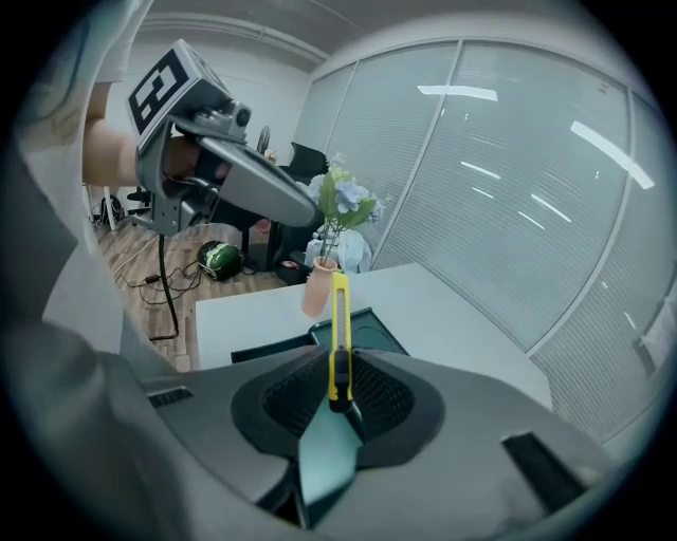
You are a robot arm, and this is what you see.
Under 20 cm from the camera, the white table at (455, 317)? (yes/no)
no

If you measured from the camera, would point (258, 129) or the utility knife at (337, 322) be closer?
the utility knife at (337, 322)

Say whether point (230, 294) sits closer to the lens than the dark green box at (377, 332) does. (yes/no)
no

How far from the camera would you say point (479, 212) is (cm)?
61.9 cm

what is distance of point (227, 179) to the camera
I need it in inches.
3.4 in

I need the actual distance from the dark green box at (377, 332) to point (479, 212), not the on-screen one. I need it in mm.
820 mm

